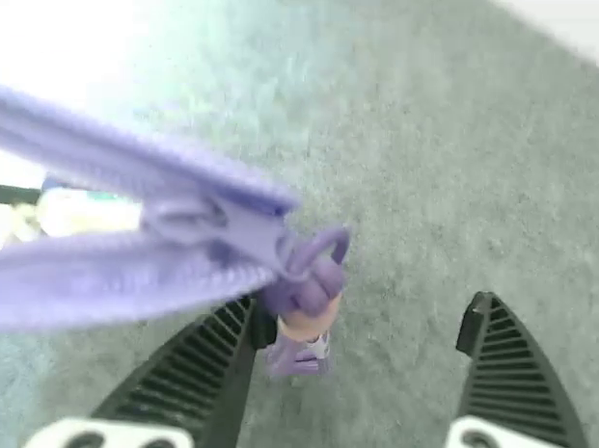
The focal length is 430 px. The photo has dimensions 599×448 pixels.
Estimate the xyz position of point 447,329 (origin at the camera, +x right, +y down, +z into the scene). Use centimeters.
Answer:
(8.2, 5.9, 24.1)

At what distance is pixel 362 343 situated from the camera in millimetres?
237

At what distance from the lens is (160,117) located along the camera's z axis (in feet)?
1.002

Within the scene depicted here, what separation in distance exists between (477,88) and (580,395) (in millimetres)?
220

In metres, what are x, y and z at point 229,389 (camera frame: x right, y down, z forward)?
(-0.015, 0.035, 0.091)

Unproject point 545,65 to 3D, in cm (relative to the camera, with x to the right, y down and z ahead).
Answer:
(19.6, -12.6, 34.2)

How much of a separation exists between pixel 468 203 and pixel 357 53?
0.491 feet

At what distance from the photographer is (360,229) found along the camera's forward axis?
0.884ft

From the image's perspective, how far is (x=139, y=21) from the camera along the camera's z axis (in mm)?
349

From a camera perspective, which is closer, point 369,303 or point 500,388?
point 500,388

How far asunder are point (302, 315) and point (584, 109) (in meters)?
0.316

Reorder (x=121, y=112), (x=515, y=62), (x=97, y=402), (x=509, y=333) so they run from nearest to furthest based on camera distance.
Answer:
(x=509, y=333)
(x=97, y=402)
(x=121, y=112)
(x=515, y=62)

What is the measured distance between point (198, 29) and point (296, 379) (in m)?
0.275

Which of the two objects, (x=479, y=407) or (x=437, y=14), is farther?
(x=437, y=14)

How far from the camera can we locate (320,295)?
11.6 cm

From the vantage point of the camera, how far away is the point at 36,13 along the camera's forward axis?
35.1 centimetres

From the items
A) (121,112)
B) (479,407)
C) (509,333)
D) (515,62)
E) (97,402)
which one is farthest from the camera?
(515,62)

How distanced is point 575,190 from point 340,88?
0.581ft

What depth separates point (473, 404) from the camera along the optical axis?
84mm

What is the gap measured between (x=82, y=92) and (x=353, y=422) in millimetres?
281

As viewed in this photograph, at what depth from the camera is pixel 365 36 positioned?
0.350m

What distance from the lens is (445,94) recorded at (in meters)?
0.324

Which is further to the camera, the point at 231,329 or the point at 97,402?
the point at 97,402
